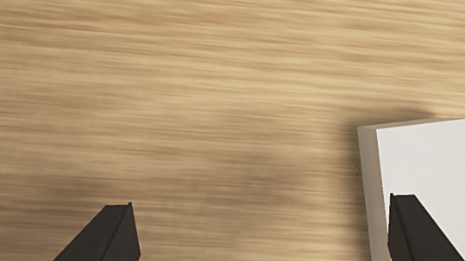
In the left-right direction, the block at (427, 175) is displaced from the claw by 5 cm to the right.
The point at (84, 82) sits 9 cm from the gripper's fingertips.
